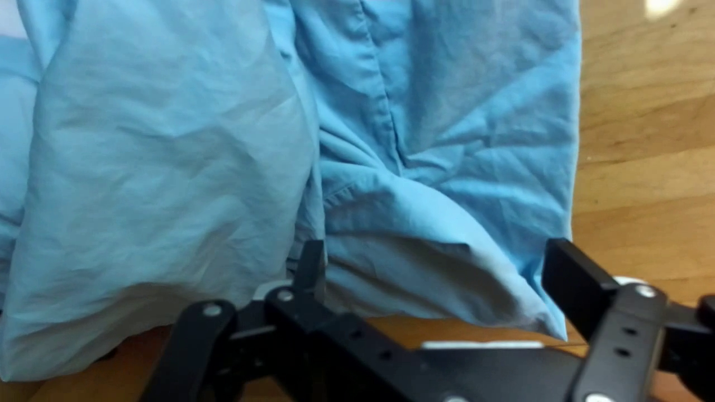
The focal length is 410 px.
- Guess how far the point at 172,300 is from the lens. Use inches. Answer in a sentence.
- In this image, the depth of the point at 172,300 is roughly 8.7 inches.
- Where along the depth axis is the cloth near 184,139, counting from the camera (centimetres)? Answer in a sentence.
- The cloth near 184,139 appears at a camera distance of 16.6 centimetres.
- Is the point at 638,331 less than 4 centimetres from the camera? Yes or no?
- no
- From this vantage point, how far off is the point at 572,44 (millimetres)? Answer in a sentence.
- The distance from the camera to the point at 572,44 is 182 millimetres.
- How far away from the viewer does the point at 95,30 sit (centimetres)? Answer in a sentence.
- The camera is separated from the point at 95,30 by 14.5 centimetres.
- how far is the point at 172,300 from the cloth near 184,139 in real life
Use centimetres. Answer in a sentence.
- The segment joining the cloth near 184,139 and the point at 172,300 has a length of 10.1 centimetres.
